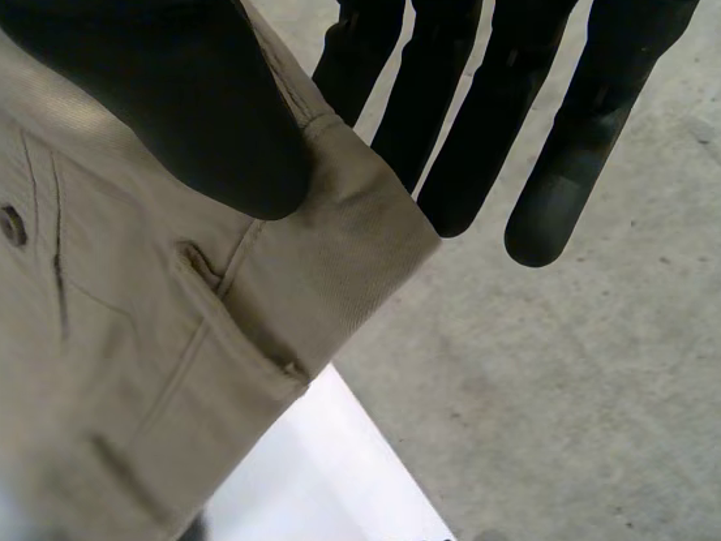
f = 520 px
### Which has the larger depth value, the point at <673, 179> or the point at <387, 382>?
The point at <387, 382>.

### So how far away from us is the point at <519, 317> in this picture, in centimetres? No need to be exact. Spell it out.
Sixty-seven centimetres.

### How far off is the point at <681, 520> from whoever took this picture, in centimetres? No need to be exact. Spell it out.
Sixty-three centimetres.

### Compute the depth of the point at <621, 484> in camera coordinates. In centimetres, please. No need to be exact. Spell it out.
Sixty-five centimetres.

### The point at <391, 400> closer than 200 centimetres to the lens?
Yes.

### Is the point at <703, 387> nearer than 100 centimetres to the camera or not?
Yes.

